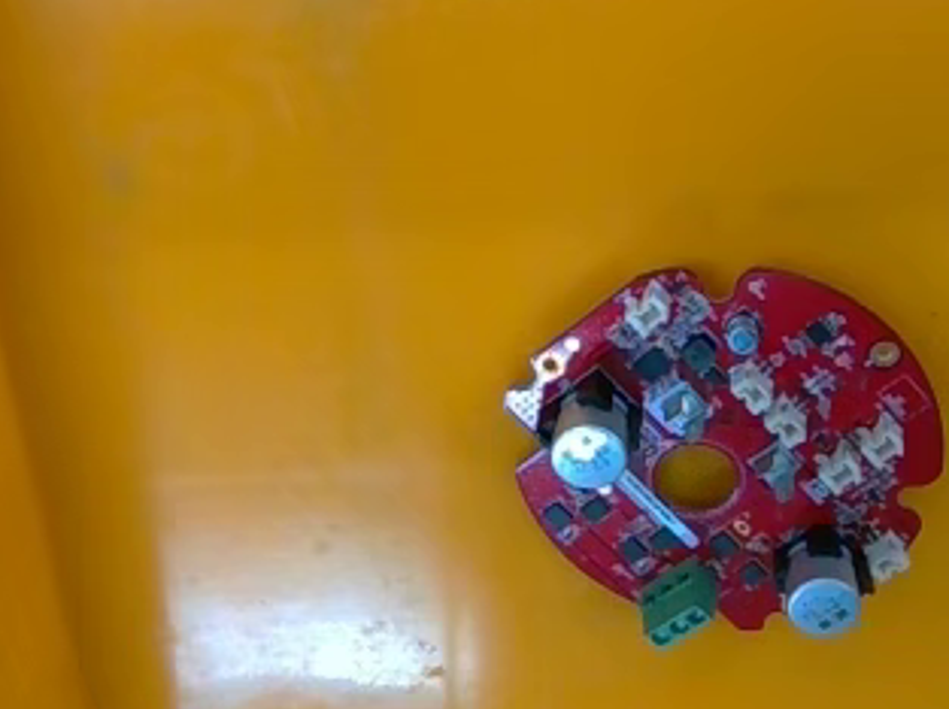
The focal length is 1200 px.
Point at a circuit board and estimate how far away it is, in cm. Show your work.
Position in the image: (808, 401)
Opposite edges: (524, 387), (906, 487)
Size in pixels = sqrt((906 - 524)**2 + (487 - 387)**2) = 395 px
Actual size ~ 8.5 cm
Distance = focal length * actual size / size in pixels = 1200 * 8.5 / 395 = 25.8 cm
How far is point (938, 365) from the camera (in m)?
0.262
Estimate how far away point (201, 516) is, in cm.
26.9
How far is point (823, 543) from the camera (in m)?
0.261
